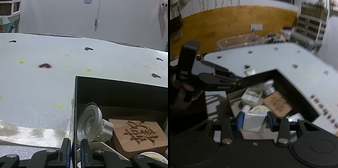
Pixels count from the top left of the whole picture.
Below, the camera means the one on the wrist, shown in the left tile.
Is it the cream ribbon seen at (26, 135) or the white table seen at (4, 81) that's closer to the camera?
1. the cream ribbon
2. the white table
1.
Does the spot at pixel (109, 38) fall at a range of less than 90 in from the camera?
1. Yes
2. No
1.
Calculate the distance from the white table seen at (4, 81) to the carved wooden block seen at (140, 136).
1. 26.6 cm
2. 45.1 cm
1.
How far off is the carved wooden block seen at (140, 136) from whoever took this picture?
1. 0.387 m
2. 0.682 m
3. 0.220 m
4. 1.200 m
3.
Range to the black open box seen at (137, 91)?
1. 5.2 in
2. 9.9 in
2.
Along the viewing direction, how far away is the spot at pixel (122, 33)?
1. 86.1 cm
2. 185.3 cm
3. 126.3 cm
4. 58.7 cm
3.
